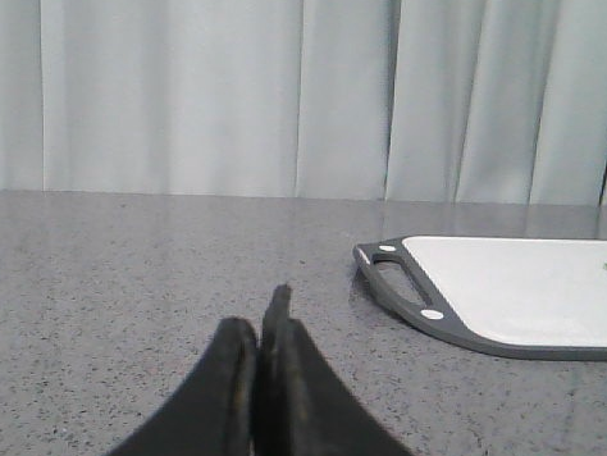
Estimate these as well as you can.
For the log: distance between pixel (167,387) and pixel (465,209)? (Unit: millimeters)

516 millimeters

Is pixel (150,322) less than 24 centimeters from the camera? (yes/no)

no

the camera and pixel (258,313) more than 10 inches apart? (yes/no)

yes

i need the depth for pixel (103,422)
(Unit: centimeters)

30.2 centimeters

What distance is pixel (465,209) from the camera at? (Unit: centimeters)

76.5 centimeters

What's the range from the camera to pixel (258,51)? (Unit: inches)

28.2 inches

